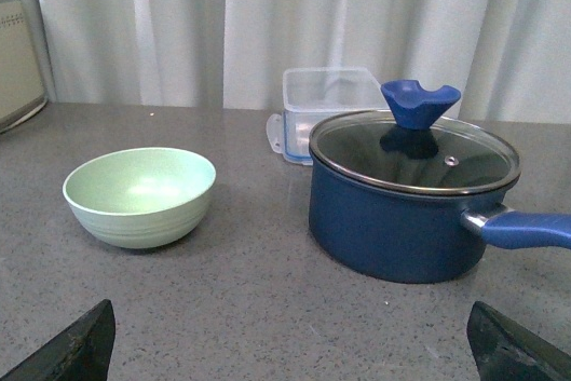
Advance the TCP 500mm along its approach direction: would it remain short of the dark navy pot near 409,212? Answer in JSON.
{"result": false}
Looking at this photo, what's the depth of the green bowl near 140,194? Answer in millimetres. Answer in JSON.
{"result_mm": 442}
what's the side-to-side gap from the fingers to the green bowl near 140,194
Answer in millimetres. Answer in JSON. Use signs: + is right.
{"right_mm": -119}
So is the dark navy pot near 409,212 left of the fingers, or right of them? Answer in JSON.
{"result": "right"}
